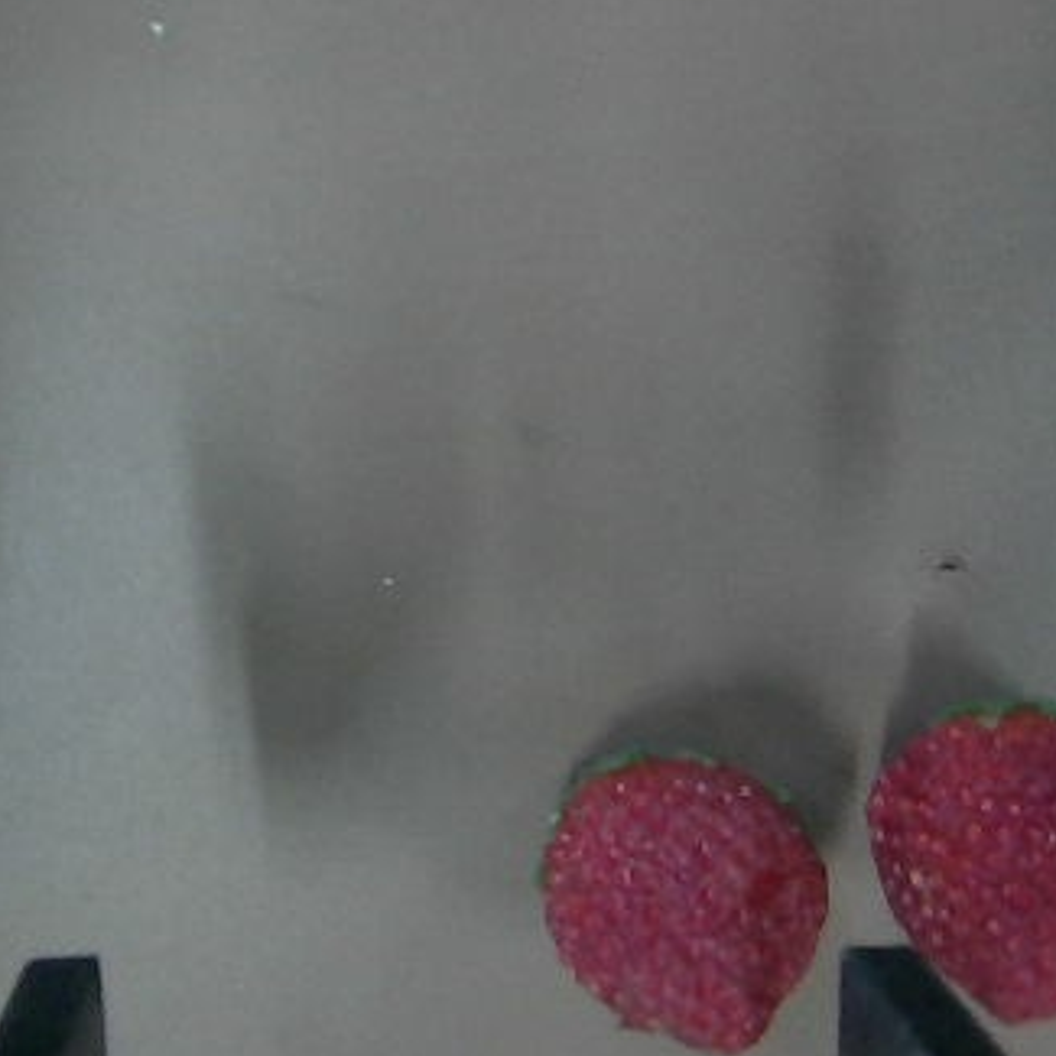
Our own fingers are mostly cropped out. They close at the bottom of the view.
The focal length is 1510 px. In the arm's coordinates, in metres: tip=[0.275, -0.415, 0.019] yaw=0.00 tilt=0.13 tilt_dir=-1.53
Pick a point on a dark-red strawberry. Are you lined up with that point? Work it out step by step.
Dark-red strawberry: at (1021, 833)
Where the gripper would land: (451, 888)
Error right in the picture ≈ 0.059 m
Error up in the picture ≈ 0.018 m
Picture right, in the arm's axes = (cos(yaw), sin(yaw)) = (cos(0.00), sin(0.00)) = (1.000, 0.000)
Picture up, in the arm's axes = (-sin(yaw), cos(yaw)) = (0.000, 1.000)
Move = error right · picture right + error up · picture up = 0.059 · (1.000, 0.000) + 0.018 · (0.000, 1.000) = (0.059, 0.018) m
Target = tip + move = (0.275, -0.415) + (0.059, 0.018) = (0.334, -0.397) m
Length of the move = √(0.059² + 0.018²) = 0.062 m
Lined up (within 0.02 m)? 0.062 ≥ 0.02, so no
